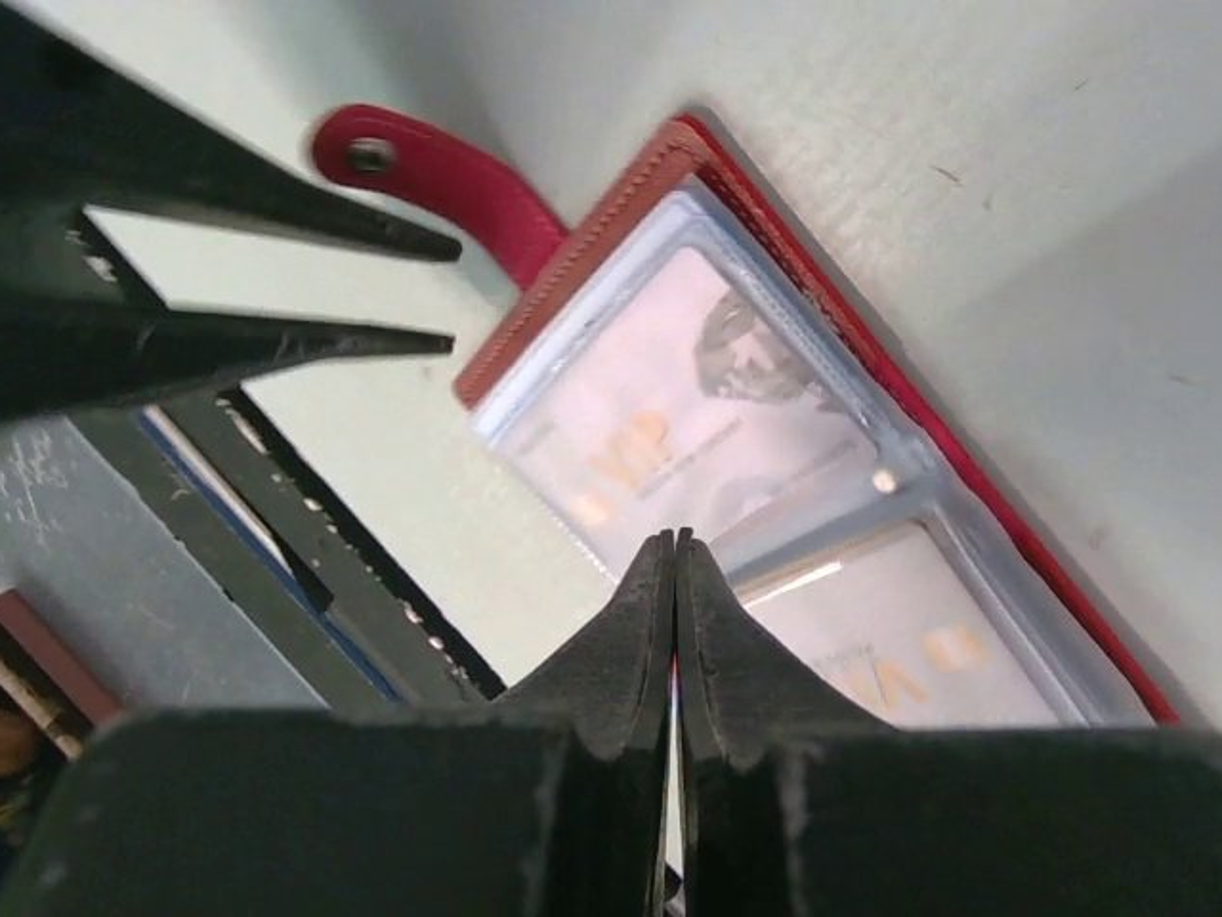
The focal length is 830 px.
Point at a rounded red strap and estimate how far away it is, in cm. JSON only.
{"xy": [386, 153], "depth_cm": 16.4}
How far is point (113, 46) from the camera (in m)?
0.225
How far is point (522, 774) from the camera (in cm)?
3.1
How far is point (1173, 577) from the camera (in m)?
0.146
